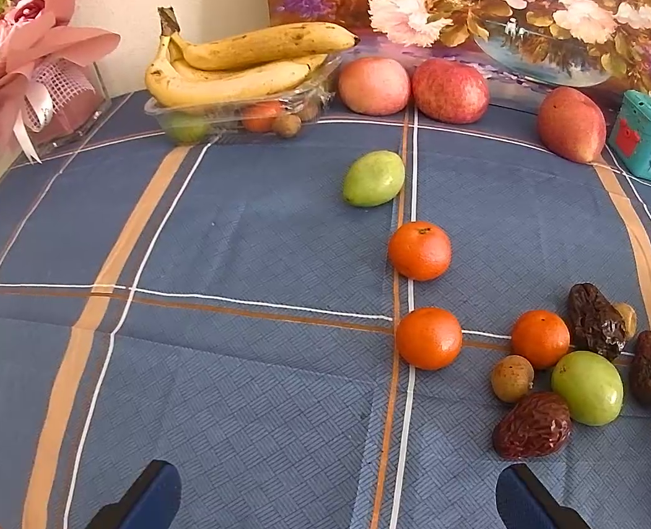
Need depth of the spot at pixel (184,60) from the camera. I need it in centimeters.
36.3 cm.
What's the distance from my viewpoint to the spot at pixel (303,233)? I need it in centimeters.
28.0 cm.
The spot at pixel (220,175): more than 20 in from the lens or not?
No.
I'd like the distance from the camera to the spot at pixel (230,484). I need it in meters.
0.173 m.
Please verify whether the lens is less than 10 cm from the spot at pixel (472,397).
No.
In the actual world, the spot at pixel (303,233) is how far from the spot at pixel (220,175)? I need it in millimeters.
114 mm.
